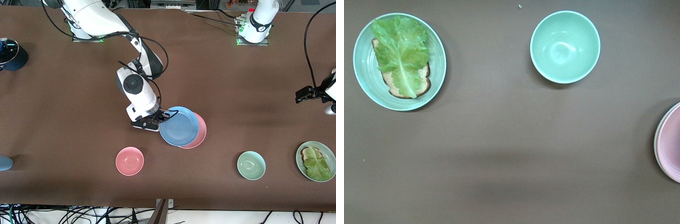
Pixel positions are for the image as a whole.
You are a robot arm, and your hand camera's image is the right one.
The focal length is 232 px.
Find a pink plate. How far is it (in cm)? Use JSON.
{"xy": [677, 141], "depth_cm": 49.7}
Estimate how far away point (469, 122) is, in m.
0.517
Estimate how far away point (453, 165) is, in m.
0.532
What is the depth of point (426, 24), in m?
0.468
